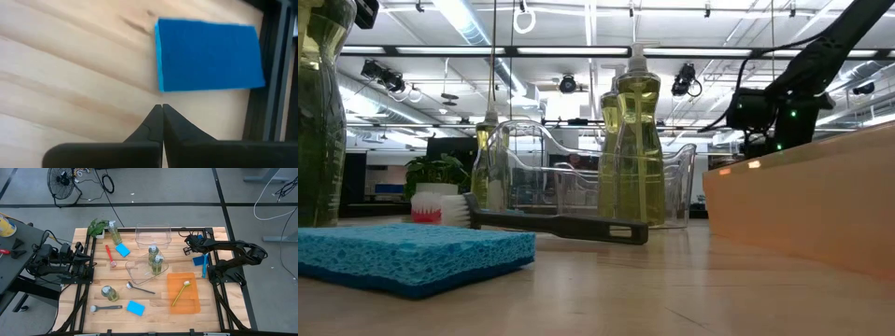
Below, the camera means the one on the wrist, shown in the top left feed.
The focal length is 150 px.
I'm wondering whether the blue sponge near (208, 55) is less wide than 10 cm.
yep
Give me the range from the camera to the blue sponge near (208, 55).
Maybe 0.140 m.
